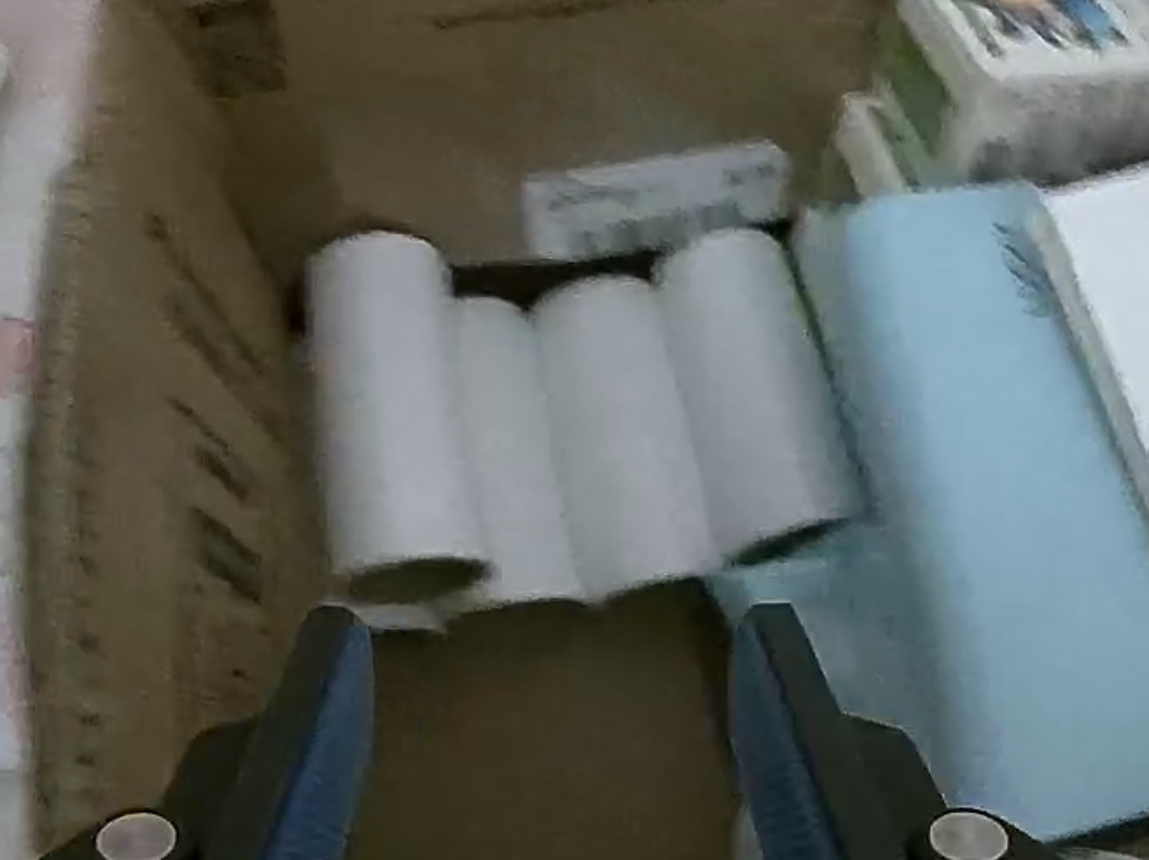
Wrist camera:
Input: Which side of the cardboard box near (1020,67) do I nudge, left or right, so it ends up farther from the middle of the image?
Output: left
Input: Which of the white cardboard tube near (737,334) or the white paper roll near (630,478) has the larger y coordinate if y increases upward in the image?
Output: the white cardboard tube
